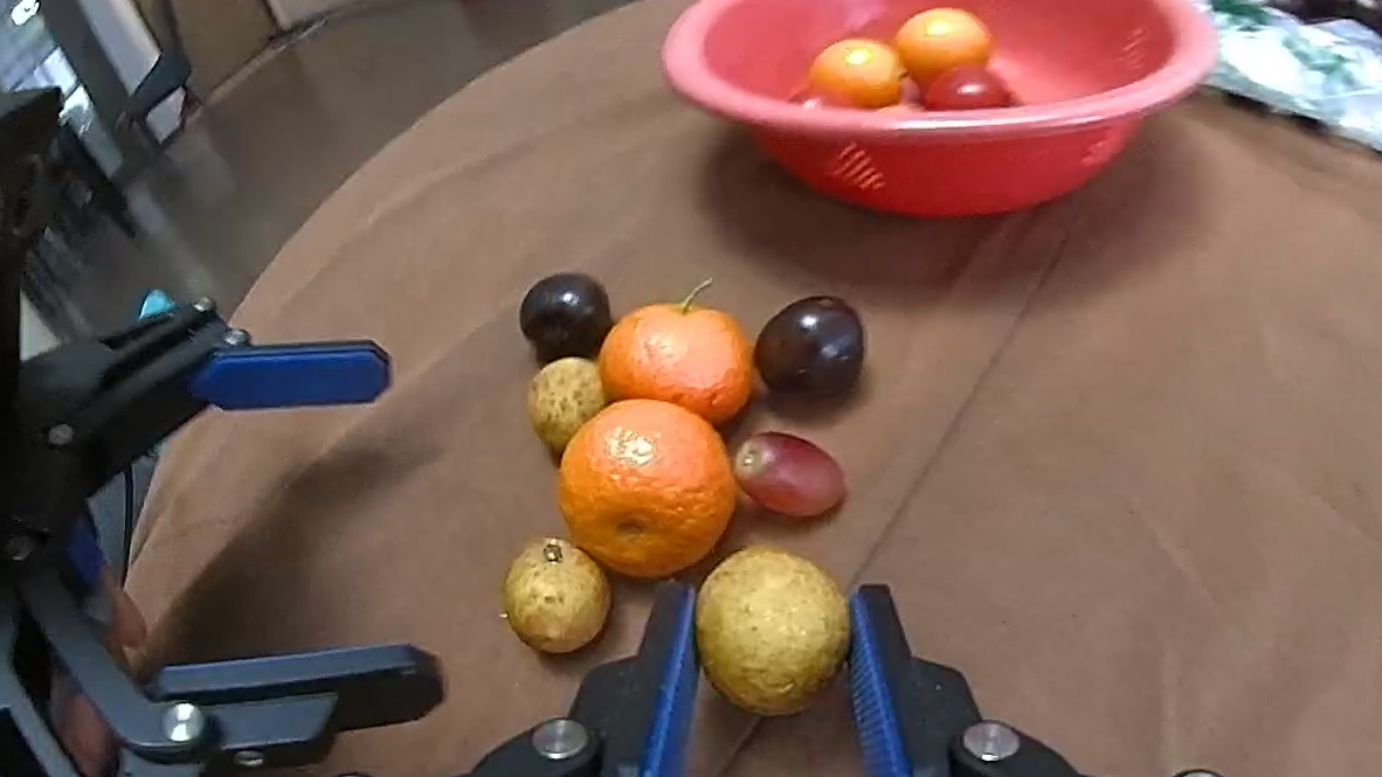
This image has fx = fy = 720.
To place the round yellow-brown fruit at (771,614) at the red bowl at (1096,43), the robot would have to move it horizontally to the right in the image.
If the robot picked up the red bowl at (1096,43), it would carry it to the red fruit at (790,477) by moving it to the left in the frame.
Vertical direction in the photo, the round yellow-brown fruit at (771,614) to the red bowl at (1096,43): up.
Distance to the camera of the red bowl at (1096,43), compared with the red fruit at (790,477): farther.
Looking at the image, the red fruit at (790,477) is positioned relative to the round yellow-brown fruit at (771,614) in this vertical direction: up.
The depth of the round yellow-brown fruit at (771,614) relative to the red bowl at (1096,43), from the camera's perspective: closer.
